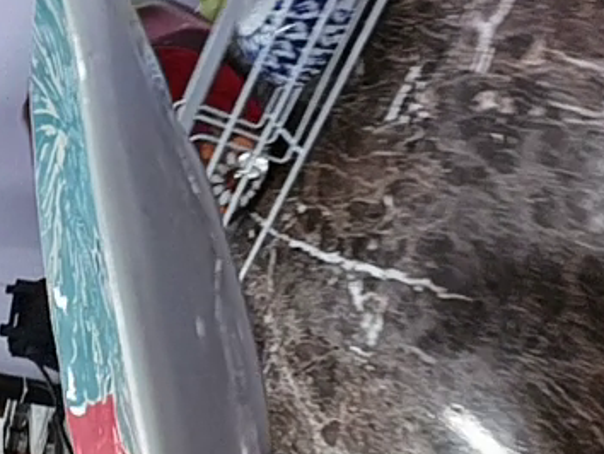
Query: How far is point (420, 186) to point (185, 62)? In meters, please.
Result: Roughly 0.207 meters.
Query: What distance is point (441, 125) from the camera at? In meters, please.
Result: It's 0.307 meters away.
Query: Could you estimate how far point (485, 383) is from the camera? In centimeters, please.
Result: Around 24.4 centimeters.
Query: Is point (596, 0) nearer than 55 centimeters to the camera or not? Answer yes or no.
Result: yes
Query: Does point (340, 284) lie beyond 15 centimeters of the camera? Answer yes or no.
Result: yes
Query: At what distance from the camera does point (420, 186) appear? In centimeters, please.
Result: Depth: 31.2 centimeters.
